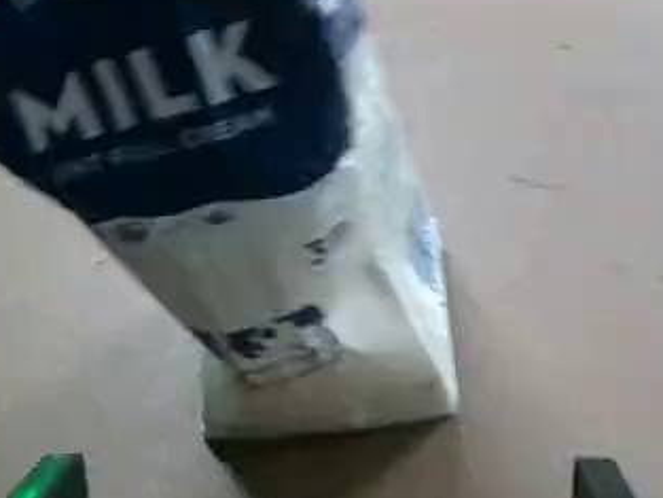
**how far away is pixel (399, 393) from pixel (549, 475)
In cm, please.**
approximately 4.5 centimetres

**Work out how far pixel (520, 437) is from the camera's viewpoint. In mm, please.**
approximately 223 millimetres

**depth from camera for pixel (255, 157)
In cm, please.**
approximately 14.2 centimetres

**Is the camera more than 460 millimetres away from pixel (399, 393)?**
nope

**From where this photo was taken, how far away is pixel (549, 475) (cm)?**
approximately 21.4 centimetres

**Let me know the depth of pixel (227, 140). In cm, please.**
approximately 13.9 centimetres

